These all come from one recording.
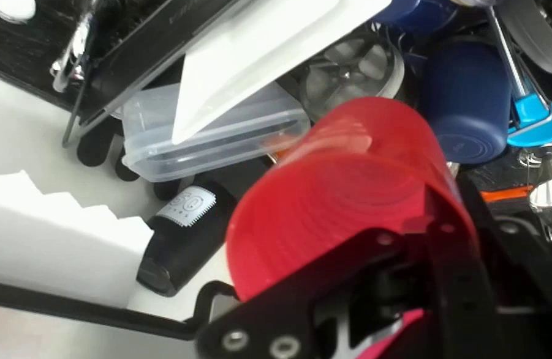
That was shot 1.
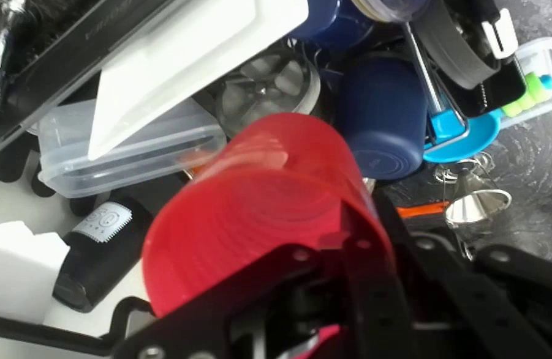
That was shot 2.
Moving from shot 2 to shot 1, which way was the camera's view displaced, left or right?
left
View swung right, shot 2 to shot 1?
no
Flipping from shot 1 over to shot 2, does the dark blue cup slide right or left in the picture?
left
